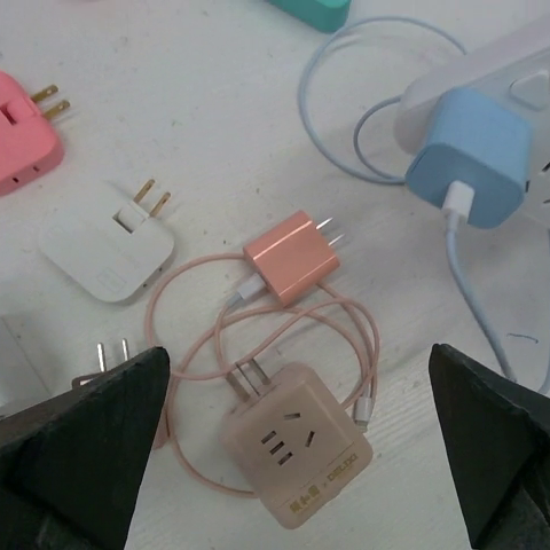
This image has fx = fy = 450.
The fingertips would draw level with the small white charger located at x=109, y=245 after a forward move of ten centimetres.
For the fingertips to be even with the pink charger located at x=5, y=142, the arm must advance fifteen centimetres.
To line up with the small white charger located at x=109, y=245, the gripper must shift left.
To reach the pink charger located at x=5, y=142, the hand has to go left.
